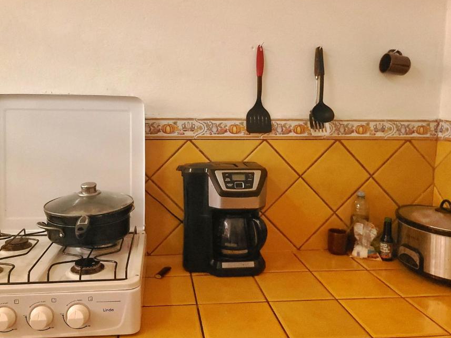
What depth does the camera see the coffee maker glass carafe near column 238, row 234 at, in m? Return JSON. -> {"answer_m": 1.530}
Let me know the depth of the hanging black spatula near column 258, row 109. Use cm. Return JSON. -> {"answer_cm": 172.9}
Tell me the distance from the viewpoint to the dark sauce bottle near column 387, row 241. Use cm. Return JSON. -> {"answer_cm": 170.3}
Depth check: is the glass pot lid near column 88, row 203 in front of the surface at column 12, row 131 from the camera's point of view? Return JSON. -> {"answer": true}
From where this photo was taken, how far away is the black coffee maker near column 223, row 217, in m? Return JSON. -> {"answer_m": 1.544}
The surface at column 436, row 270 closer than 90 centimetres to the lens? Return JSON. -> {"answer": false}
